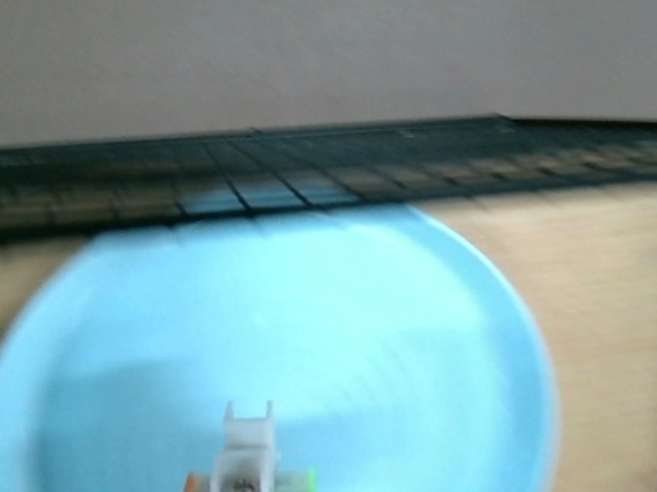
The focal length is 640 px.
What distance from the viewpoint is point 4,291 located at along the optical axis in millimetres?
179

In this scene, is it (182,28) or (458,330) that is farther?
(182,28)

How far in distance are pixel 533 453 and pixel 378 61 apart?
8.93 inches

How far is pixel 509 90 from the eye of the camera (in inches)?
15.18

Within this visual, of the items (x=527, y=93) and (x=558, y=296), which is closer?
(x=558, y=296)

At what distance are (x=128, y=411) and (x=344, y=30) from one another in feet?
0.80

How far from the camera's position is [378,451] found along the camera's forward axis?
22.4 centimetres

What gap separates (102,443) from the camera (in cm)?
19.4

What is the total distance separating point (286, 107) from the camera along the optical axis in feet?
1.17

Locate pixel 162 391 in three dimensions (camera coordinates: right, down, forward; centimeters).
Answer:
(-5.4, 4.7, 19.9)

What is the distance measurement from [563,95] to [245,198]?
0.29m

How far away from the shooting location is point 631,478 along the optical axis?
27.0cm

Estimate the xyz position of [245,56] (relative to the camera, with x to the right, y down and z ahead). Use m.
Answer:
(-0.045, -0.101, 0.345)

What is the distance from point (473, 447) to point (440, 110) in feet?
0.69

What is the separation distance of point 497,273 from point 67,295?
13.6 centimetres

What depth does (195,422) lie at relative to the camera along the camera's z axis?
0.671 feet

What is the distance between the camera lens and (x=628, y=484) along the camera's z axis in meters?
0.27

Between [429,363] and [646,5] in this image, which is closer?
[429,363]

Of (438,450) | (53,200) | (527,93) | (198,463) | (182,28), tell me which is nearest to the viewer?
(53,200)

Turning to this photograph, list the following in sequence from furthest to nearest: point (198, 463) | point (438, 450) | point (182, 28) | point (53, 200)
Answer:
point (182, 28)
point (438, 450)
point (198, 463)
point (53, 200)

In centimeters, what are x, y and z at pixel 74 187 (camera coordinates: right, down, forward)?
(-8.4, -1.9, 20.7)

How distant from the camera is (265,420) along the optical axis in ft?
0.46

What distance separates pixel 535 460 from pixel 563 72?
0.25m
